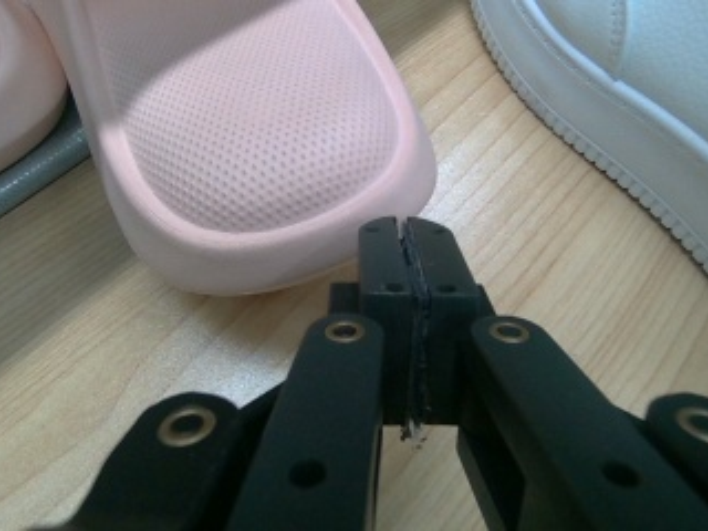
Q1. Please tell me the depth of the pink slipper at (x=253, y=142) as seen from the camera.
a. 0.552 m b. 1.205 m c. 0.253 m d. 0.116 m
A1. d

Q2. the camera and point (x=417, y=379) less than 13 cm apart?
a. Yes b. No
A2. a

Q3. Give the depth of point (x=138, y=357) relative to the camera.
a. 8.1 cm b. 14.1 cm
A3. b

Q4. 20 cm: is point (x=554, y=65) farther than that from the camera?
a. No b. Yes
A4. a

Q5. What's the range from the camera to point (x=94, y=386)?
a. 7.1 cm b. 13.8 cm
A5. b

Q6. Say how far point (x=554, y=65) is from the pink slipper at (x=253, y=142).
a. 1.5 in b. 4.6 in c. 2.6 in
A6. b

